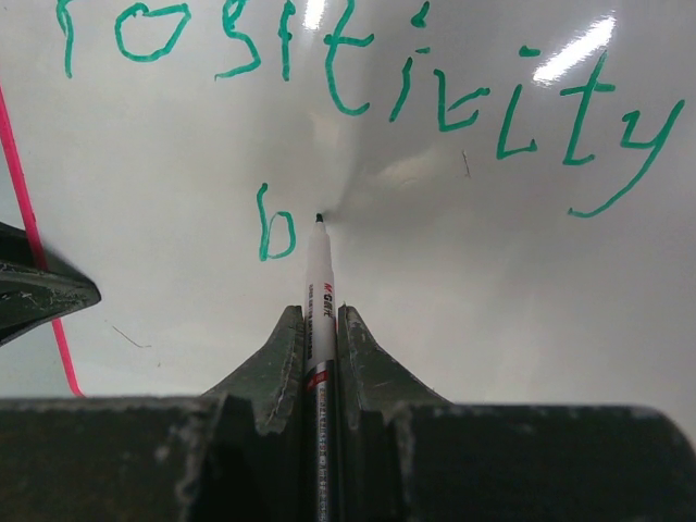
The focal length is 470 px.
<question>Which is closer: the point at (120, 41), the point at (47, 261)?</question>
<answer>The point at (120, 41).</answer>
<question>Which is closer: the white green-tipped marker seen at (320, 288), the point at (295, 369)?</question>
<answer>The point at (295, 369).</answer>
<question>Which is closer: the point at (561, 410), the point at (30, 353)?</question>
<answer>The point at (561, 410).</answer>
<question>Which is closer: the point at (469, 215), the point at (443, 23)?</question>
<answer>The point at (443, 23).</answer>
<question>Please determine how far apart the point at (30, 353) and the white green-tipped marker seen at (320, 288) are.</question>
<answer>29 centimeters.</answer>
